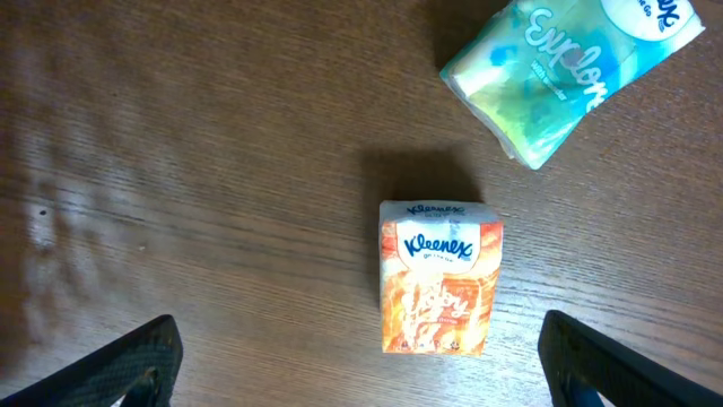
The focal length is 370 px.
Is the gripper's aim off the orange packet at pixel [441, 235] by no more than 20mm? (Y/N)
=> N.
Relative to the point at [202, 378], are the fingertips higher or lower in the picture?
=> Higher.
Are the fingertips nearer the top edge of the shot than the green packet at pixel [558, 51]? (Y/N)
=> N.
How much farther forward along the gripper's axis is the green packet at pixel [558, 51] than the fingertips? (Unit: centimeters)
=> 6.7cm.
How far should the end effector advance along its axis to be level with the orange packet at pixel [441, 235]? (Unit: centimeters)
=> 6.3cm.
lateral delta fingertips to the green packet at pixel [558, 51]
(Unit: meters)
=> Right 0.069m.
